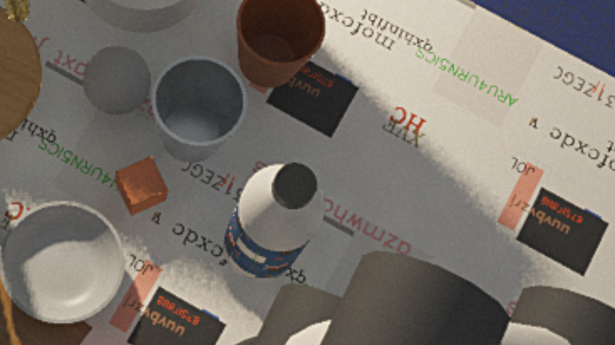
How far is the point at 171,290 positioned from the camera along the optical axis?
102.6cm

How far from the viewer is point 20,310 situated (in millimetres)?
999

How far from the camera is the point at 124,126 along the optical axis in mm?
1060

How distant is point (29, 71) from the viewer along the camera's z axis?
3.428 feet

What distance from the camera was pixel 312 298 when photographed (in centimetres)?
80.8

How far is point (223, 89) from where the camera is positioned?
1.028 metres
